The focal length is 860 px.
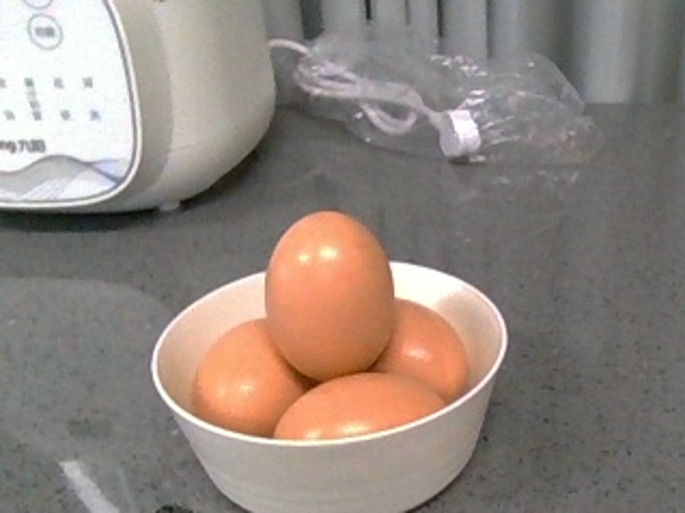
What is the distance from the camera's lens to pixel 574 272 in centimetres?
42.7

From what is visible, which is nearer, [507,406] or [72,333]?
[507,406]

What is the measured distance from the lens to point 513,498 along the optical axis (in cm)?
27.7

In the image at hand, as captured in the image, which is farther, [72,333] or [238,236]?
[238,236]

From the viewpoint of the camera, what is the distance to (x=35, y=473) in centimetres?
31.6

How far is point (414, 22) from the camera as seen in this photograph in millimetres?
702

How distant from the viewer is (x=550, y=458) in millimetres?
294

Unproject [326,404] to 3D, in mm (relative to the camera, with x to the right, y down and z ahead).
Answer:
(-5, 46, 265)

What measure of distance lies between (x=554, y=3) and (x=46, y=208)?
430 millimetres

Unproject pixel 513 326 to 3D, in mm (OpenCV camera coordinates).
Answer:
(78, 32, 382)

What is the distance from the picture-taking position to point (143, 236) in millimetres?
506

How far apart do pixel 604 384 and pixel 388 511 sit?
117mm

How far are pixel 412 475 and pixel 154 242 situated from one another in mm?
278

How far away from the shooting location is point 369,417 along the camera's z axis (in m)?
0.257

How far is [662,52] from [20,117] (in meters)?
0.500

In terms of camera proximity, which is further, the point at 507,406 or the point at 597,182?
the point at 597,182

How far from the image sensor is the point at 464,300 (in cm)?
31.3
